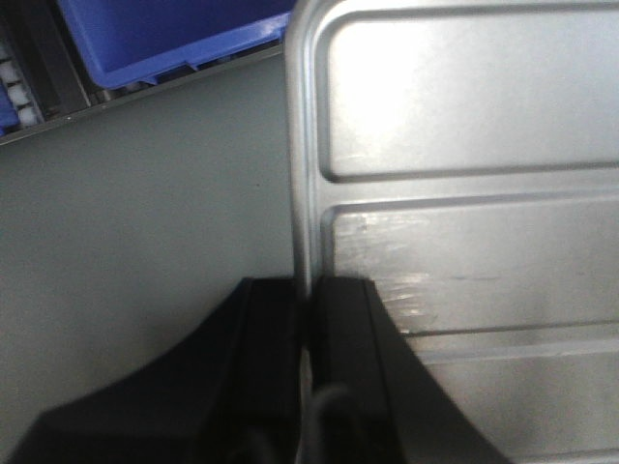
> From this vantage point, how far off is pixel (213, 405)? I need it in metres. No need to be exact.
0.06 metres.
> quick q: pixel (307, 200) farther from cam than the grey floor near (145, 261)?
No.
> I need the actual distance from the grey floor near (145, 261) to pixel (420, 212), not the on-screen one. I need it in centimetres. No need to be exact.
87 centimetres.
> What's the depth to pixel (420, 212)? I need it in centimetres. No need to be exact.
12 centimetres.
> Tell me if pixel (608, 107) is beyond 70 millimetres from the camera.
Yes.
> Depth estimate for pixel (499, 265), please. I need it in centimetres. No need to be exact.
13 centimetres.
